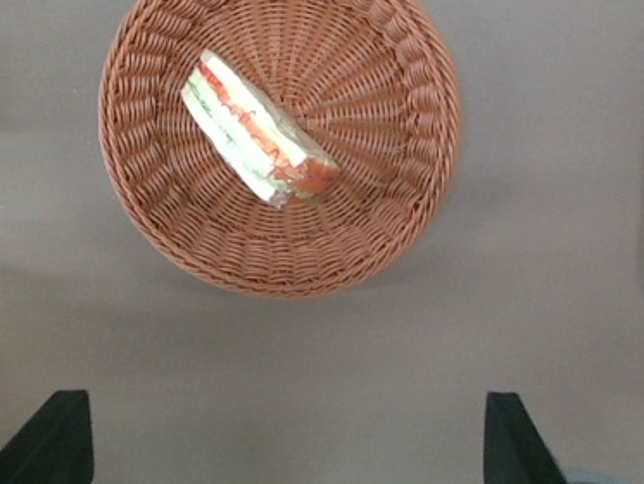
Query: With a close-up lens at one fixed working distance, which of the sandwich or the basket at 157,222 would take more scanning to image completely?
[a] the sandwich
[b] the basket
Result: [b]
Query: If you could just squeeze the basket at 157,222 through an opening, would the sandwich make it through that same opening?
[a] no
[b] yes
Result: [b]
